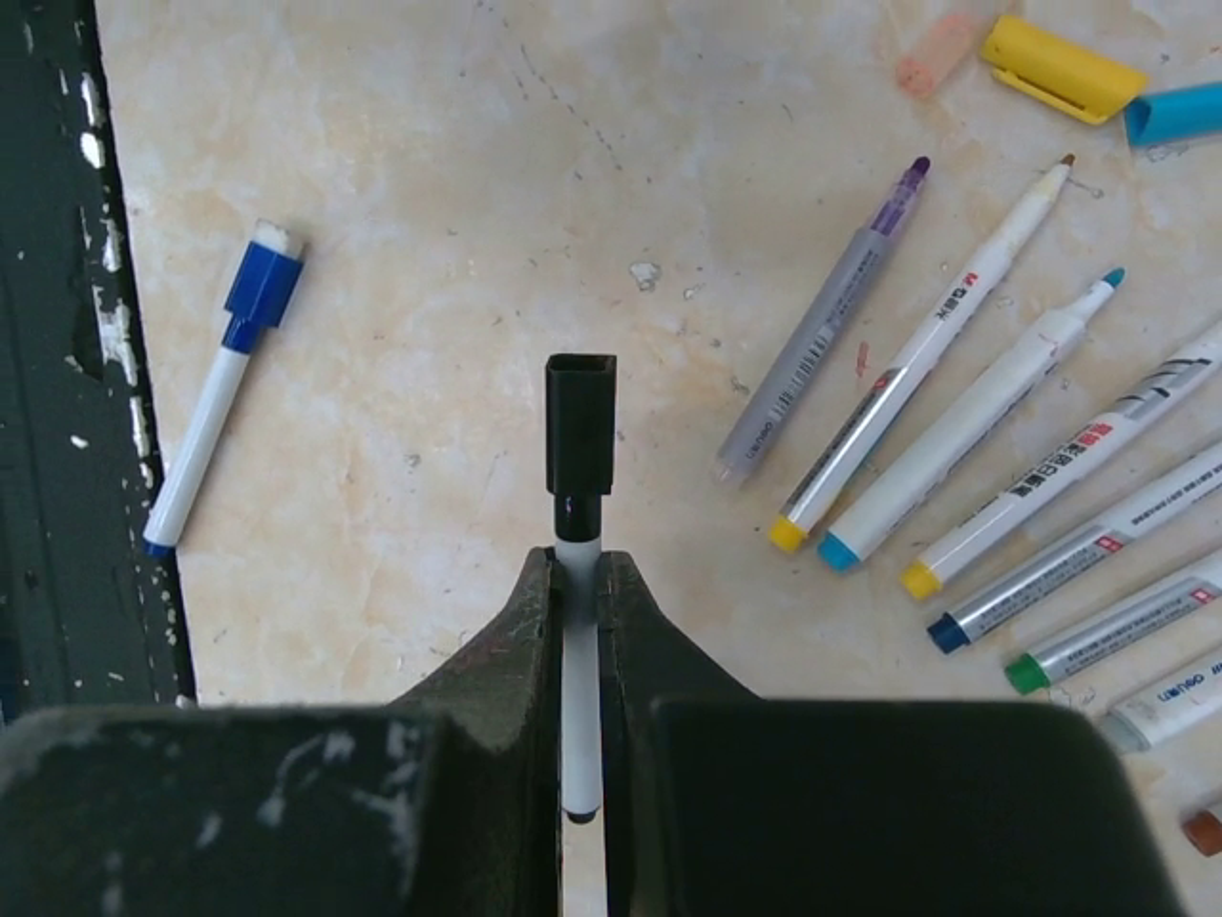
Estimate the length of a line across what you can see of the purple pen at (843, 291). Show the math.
Physical span ≈ 10.5 cm
Edge pixels: (725, 480), (927, 158)
Apparent span = √((927 − 725)² + (480 − 158)²) = 380 px
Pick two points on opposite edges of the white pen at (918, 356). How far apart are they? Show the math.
Physical span ≈ 13.2 cm
Edge pixels: (778, 544), (1069, 156)
Apparent span = √((1069 − 778)² + (544 − 156)²) = 485 px
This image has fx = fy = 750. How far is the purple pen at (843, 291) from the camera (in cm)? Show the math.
Distance = focal length × physical span / apparent span = 750 × 10.5 / 380 = 20.7 cm
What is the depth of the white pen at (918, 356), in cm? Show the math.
Distance = focal length × physical span / apparent span = 750 × 13.2 / 485 = 20.4 cm
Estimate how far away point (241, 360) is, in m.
0.230
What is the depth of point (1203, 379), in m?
0.196
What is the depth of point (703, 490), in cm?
22.1
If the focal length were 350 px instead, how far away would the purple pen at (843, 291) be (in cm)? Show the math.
Distance = focal length × physical span / apparent span = 350 × 10.5 / 380 = 9.7 cm
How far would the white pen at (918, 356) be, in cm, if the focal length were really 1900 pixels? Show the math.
Distance = focal length × physical span / apparent span = 1900 × 13.2 / 485 = 51.7 cm
